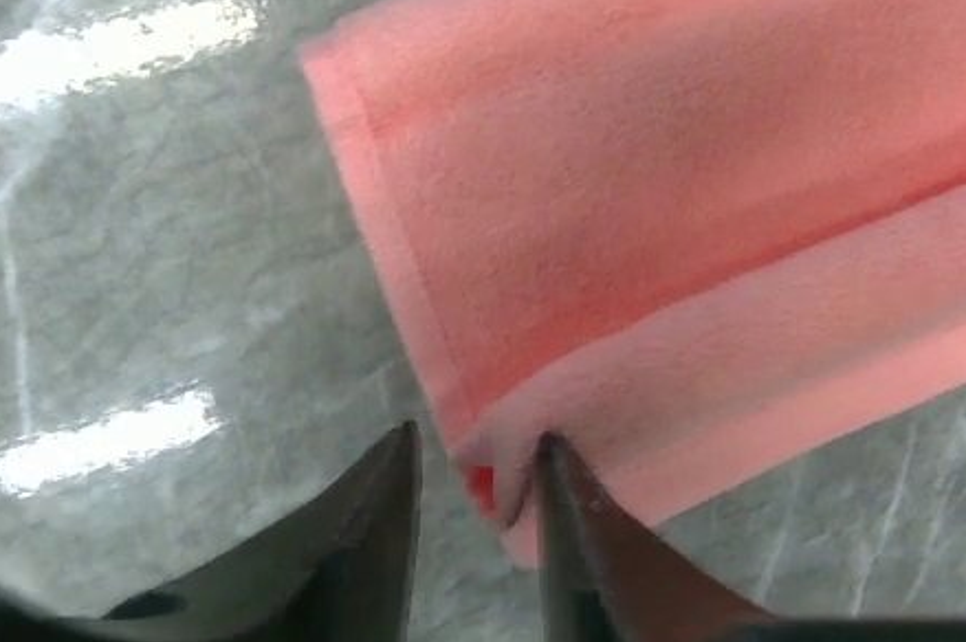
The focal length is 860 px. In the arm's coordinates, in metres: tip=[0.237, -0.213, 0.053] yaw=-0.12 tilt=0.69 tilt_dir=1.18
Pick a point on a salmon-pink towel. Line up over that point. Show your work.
Salmon-pink towel: at (795, 144)
Where the gripper would land: (460, 417)
Error right in the image ~ 0.066 m
Error up in the image ~ 0.053 m
Image right, in the arm's axes = (cos(yaw), sin(yaw)) = (cos(-0.12), sin(-0.12)) = (0.993, -0.120)
Image up, in the arm's axes = (-sin(yaw), cos(yaw)) = (0.120, 0.993)
Move = error right * image right + error up * image up = 0.066 * (0.993, -0.120) + 0.053 * (0.120, 0.993) = (0.072, 0.045) m
New position = tip + move = (0.237, -0.213) + (0.072, 0.045) = (0.309, -0.168) m
Distance to move = sqrt(0.072**2 + 0.045**2) = 0.085 m
Lined up before moving (within 0.02 m)? 0.085 >= 0.02, so no
